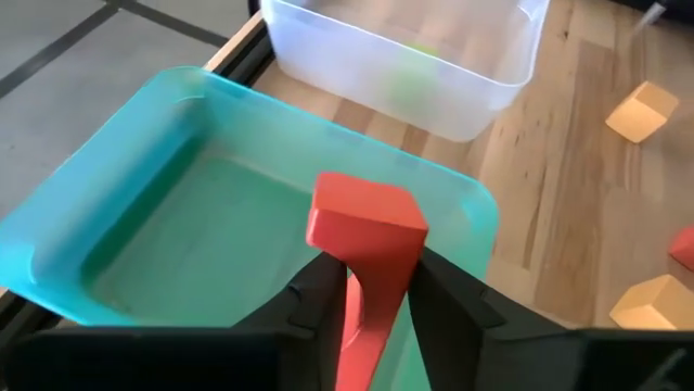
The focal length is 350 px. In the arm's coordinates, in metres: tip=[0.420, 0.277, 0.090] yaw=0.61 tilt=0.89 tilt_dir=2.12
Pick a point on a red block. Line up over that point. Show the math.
Red block: pixel (367, 223)
Going straight down, the gripper lands at: (381, 260)
Error right in the image: about -0.008 m
Error up in the image: about -0.003 m
Image right, in the arm's axes = (cos(yaw), sin(yaw)) = (cos(0.61), sin(0.61)) = (0.820, 0.573)
Image up, in the arm's axes = (-sin(yaw), cos(yaw)) = (-0.573, 0.820)
Move = error right * image right + error up * image up = -0.008 * (0.820, 0.573) + (-0.003) * (-0.573, 0.820) = (-0.005, -0.007) m
Goal = tip + move = (0.420, 0.277) + (-0.005, -0.007) = (0.415, 0.270) m
Length of the move = sqrt((-0.005)^2 + (-0.007)^2) = 0.009 m
Lined up already (within 0.02 m)? 0.009 < 0.02, so yes
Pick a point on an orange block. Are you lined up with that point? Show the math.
Orange block: pixel (642, 113)
Going straight down, the gripper lands at: (381, 260)
Error right in the image: about 0.221 m
Error up in the image: about 0.152 m
Image right, in the arm's axes = (cos(yaw), sin(yaw)) = (cos(0.61), sin(0.61)) = (0.820, 0.573)
Image up, in the arm's axes = (-sin(yaw), cos(yaw)) = (-0.573, 0.820)
Move = error right * image right + error up * image up = 0.221 * (0.820, 0.573) + 0.152 * (-0.573, 0.820) = (0.094, 0.251) m
Goal = tip + move = (0.420, 0.277) + (0.094, 0.251) = (0.514, 0.528) m
Length of the move = sqrt(0.094^2 + 0.251^2) = 0.268 m
Lined up (within 0.02 m)? 0.268 >= 0.02, so no
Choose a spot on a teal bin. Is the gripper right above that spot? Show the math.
Teal bin: pixel (153, 238)
Going straight down, the gripper lands at: (381, 260)
Error right in the image: about -0.120 m
Error up in the image: about 0.047 m
Image right, in the arm's axes = (cos(yaw), sin(yaw)) = (cos(0.61), sin(0.61)) = (0.820, 0.573)
Image up, in the arm's axes = (-sin(yaw), cos(yaw)) = (-0.573, 0.820)
Move = error right * image right + error up * image up = -0.120 * (0.820, 0.573) + 0.047 * (-0.573, 0.820) = (-0.125, -0.030) m
Goal = tip + move = (0.420, 0.277) + (-0.125, -0.030) = (0.295, 0.247) m
Length of the move = sqrt((-0.125)^2 + (-0.030)^2) = 0.129 m
Lined up (within 0.02 m)? 0.129 >= 0.02, so no
